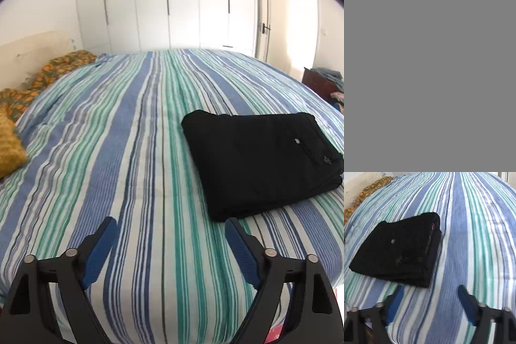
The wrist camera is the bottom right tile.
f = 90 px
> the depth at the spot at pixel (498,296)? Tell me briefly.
Looks like 0.149 metres.
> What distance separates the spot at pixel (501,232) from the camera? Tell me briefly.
Roughly 0.215 metres from the viewpoint.
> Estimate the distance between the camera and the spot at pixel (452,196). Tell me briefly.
Close to 0.360 metres.
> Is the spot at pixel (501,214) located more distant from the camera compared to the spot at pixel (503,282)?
Yes.
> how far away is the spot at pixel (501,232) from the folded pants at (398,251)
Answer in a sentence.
I'd say 0.299 metres.
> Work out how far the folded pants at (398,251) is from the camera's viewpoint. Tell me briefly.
Around 0.198 metres.
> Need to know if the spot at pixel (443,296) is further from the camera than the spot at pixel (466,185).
No.
